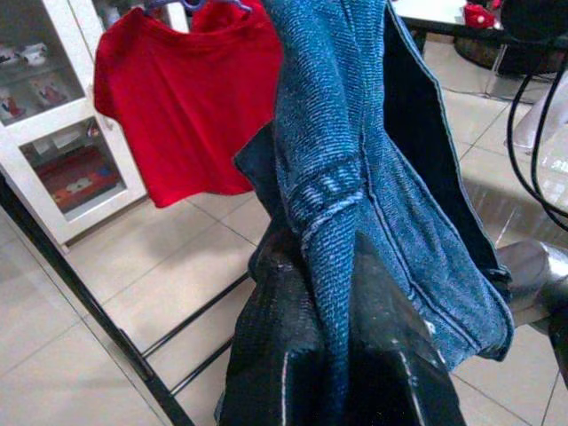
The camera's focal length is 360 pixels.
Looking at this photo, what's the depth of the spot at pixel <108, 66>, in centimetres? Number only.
64.3
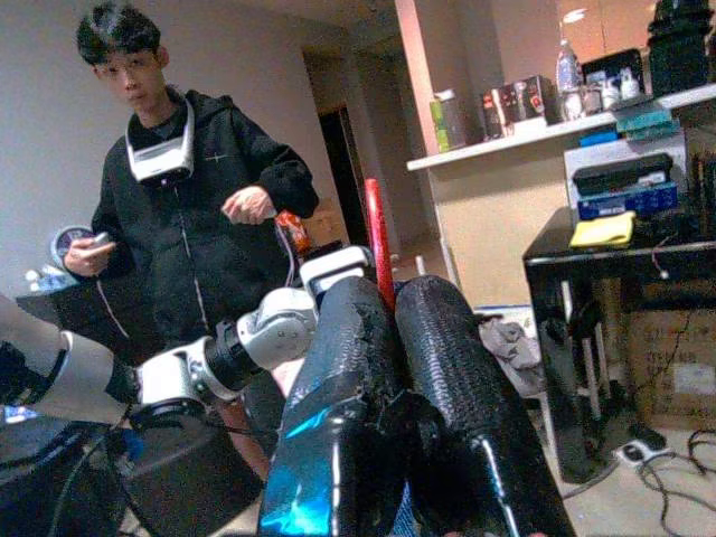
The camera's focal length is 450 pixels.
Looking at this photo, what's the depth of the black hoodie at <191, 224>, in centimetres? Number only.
111.4
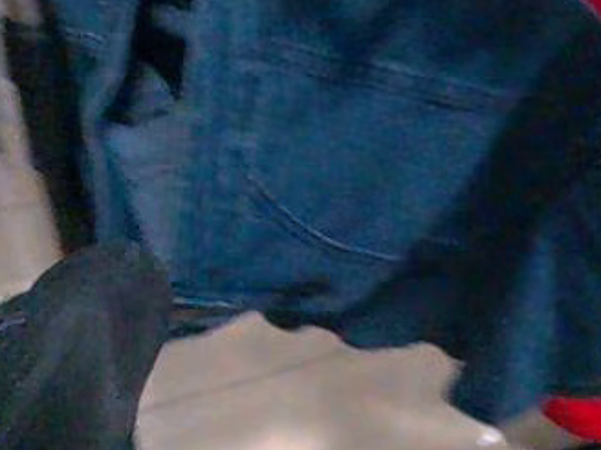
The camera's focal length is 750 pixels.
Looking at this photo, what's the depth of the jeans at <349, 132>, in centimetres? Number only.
39.4
